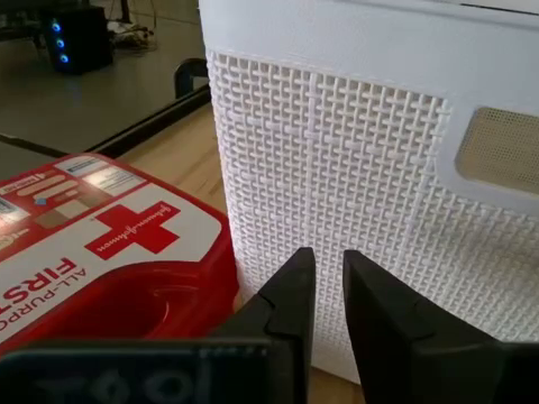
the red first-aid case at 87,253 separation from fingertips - 157 millimetres
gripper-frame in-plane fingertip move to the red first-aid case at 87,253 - 128 millimetres left; 38 millimetres down
